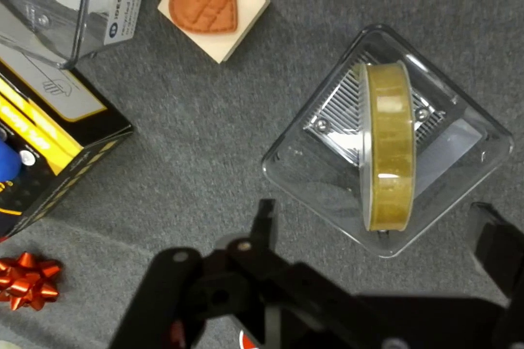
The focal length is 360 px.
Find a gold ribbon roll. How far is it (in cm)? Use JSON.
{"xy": [391, 145], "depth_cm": 15.8}
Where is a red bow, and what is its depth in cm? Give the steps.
Pixel: (29, 281)
Edge pixels: (30, 253), (30, 307)
Apparent size = 307 - 253 = 54 px
Real size ~ 5.4 cm
Distance from the camera = focal length * real size / apparent size = 360 * 5.4 / 54 = 36.0 cm
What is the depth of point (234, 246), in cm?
11.8
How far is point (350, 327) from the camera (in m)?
0.075
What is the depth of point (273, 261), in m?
0.110
